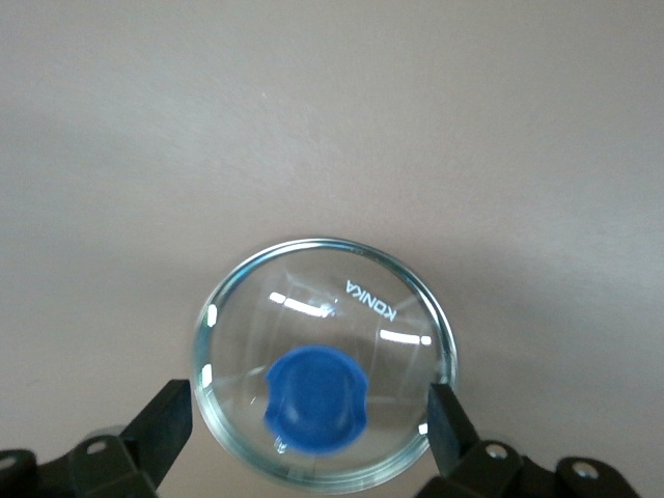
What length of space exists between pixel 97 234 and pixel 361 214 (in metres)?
0.18

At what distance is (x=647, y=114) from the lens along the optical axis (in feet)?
0.81

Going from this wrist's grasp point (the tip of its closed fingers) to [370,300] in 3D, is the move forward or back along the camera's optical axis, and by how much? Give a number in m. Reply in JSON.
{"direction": "forward", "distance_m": 0.101}

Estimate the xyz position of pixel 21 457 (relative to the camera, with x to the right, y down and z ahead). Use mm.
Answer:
(-80, 52, 102)

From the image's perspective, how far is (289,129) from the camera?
257 mm

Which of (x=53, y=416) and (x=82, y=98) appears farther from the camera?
(x=53, y=416)

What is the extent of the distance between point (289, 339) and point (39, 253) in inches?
7.16

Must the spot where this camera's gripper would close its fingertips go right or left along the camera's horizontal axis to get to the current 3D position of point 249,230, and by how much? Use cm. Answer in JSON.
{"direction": "left", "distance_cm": 4.6}

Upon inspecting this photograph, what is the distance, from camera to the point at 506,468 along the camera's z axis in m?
0.10

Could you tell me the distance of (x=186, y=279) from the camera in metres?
0.27

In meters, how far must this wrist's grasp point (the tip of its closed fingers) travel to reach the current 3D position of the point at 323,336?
0.11

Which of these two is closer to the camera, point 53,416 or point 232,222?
point 232,222

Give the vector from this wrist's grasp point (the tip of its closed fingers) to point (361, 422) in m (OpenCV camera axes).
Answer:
(0.025, 0.031, 0.056)

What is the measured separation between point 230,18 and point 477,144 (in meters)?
0.17

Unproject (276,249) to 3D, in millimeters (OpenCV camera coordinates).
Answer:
(-39, -3, 265)

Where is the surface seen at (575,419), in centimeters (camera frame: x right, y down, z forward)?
(16.2, 11.2, 26.9)

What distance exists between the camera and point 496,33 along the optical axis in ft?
0.80

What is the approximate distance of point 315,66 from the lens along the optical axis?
0.25 metres

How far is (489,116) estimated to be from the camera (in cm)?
25.0

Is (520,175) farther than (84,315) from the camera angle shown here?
No

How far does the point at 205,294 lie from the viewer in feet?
0.89

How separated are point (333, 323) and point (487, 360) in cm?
10.6

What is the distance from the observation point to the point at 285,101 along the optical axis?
0.26 meters

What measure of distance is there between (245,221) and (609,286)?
0.24 meters

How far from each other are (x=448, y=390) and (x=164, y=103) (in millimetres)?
240
